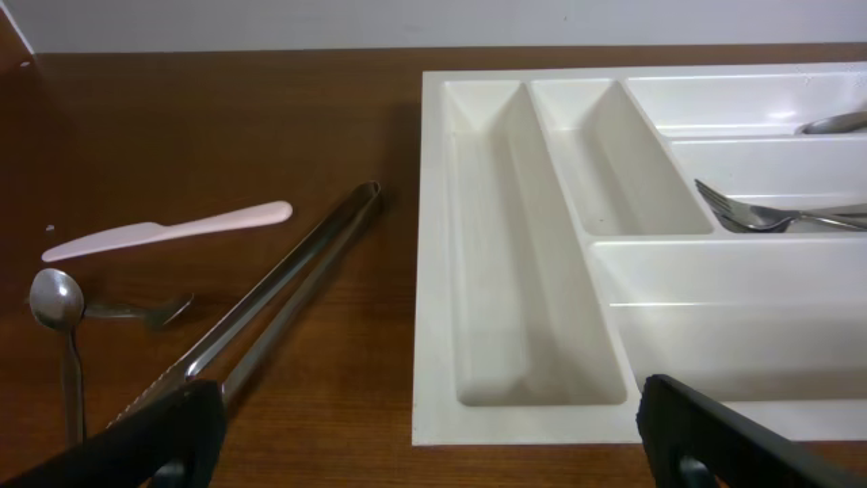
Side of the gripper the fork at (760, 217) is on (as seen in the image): right
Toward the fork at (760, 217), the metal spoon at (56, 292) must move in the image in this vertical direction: up.
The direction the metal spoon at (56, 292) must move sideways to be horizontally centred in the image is right.
